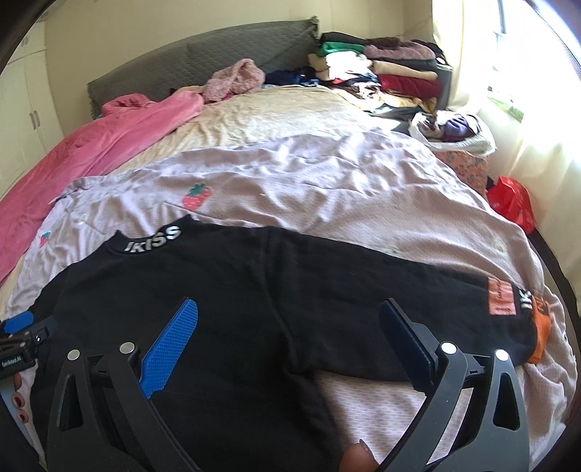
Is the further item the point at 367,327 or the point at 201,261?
the point at 201,261

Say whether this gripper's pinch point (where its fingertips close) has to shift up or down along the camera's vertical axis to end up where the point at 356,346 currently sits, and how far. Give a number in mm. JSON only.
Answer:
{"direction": "down", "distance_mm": 51}

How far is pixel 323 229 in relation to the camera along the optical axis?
27.1cm

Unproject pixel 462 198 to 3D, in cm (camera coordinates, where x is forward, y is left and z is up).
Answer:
(28.4, -28.9, 6.6)

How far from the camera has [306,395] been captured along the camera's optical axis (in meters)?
0.136

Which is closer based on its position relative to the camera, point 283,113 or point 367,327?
point 367,327

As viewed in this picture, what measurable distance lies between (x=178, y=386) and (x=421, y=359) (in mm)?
192

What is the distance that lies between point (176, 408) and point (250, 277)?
0.154 metres

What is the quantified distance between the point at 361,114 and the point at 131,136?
2.887 feet

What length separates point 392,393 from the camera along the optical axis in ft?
0.436

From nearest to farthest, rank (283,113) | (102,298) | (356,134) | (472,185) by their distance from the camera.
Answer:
(102,298)
(356,134)
(283,113)
(472,185)

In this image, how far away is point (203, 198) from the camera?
34.1cm

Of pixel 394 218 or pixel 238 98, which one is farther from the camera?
pixel 238 98

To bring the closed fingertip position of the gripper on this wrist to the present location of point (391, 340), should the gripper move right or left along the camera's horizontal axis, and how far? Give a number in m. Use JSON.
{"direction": "right", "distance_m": 0.047}

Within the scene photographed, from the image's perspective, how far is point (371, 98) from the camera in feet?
3.695

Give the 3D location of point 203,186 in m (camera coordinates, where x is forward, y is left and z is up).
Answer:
(0.364, 0.149, 0.091)

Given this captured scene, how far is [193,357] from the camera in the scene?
0.171m

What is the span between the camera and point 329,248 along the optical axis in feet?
0.811

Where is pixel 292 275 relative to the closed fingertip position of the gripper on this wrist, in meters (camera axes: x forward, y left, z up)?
(0.097, -0.003, -0.002)

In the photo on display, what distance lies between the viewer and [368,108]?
1164mm

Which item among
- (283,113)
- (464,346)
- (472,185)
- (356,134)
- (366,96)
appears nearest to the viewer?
(464,346)

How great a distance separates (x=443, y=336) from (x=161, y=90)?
2.152 meters

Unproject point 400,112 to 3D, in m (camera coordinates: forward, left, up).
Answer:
(1.171, -0.742, 0.832)

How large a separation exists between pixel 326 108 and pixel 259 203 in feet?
2.227

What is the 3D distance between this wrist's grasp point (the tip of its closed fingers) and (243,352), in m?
0.086

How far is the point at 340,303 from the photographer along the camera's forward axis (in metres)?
0.200

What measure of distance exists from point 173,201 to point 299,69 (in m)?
1.621
